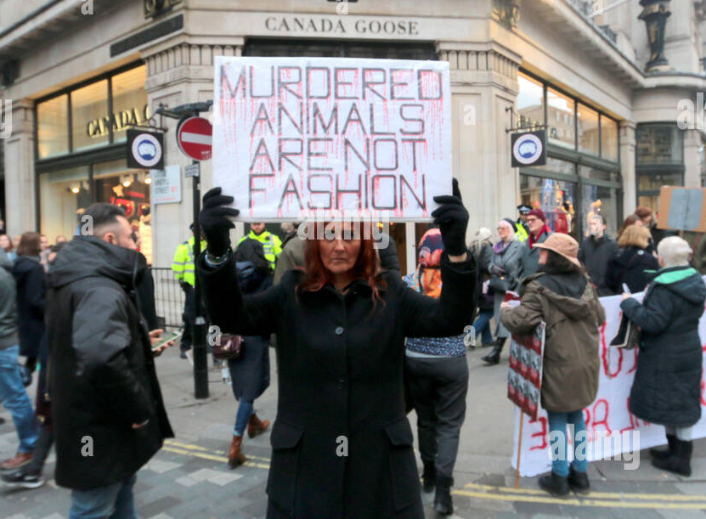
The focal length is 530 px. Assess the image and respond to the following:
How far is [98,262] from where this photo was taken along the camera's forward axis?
2.79 meters

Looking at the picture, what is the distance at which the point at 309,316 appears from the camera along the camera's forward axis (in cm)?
216

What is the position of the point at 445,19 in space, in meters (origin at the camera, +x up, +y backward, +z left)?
(5.09, -11.25, -1.96)

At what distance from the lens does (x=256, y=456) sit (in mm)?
4809

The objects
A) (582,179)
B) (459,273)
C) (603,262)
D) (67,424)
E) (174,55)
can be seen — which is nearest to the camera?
(459,273)

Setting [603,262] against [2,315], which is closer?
[2,315]

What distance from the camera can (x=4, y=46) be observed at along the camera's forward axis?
47.2 feet

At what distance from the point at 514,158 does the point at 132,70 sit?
29.5 feet

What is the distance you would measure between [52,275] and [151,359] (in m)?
0.73

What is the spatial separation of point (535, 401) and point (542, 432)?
0.49m

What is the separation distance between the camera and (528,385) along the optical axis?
164 inches

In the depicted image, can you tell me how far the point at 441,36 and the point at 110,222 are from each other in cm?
980

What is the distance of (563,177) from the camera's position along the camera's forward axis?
15.7 metres

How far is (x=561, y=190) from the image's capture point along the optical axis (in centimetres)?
1542

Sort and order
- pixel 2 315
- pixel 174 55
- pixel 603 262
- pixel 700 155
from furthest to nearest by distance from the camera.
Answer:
pixel 700 155 > pixel 174 55 > pixel 603 262 > pixel 2 315

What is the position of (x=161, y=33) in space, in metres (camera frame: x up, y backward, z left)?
(4.69, -10.90, 3.97)

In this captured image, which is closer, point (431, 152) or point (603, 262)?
point (431, 152)

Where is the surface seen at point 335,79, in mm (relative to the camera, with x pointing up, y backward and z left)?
(790, -2320, 80)

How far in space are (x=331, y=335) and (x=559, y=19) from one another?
47.3 ft

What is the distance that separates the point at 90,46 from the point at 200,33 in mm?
3927

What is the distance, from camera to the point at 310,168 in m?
2.25

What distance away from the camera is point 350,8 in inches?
434

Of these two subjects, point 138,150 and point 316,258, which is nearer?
point 316,258
